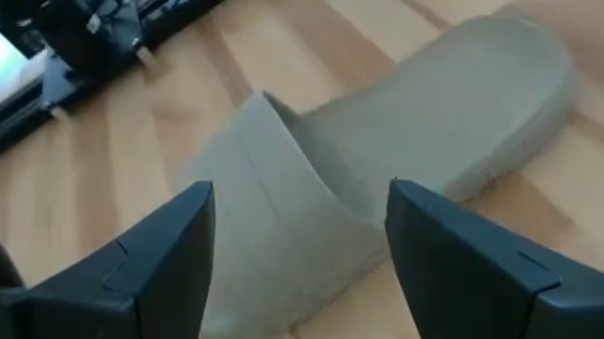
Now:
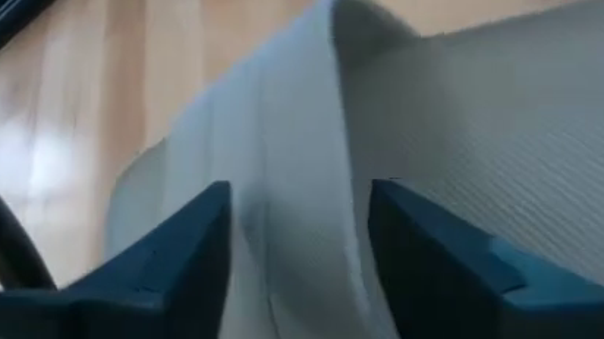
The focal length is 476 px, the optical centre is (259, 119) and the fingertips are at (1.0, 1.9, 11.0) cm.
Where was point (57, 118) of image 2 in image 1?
[30, 222]
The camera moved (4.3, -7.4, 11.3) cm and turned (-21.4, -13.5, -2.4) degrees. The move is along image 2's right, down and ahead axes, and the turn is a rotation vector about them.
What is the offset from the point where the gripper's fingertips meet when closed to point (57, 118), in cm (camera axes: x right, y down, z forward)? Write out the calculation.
Same point in image 1: (30, 222)
Lens distortion: small
Without the rotation = (30, 222) rotated by (21.4, 13.5, 2.4) degrees = (158, 34)
Disparity in x = 158 - 57 = 101 px
Pixels from centre = 158 - 259 = -101 px
Depth = (focal length * move right - pixels from centre * move ahead) / disparity = (476 * 4.3 - (-101) * 11.3) / 101 = (2046.8 - (-1141.3)) / 101 = 3188.1 / 101 = 31.6 cm
Right of the camera = (x - centre x) * depth / focal length = (57 - 259) * 31.6 / 476 = -13.4 cm
Down from the camera = (y - centre y) * depth / focal length = (118 - 119) * 31.6 / 476 = -0.1 cm
Offset = (right, down, depth) - fingertips = (-13.4, -0.1, 31.6) - (1.0, 1.9, 11.0) = (-14.4, -2.0, 20.6) cm
Would the fingertips close on that exact spot? no
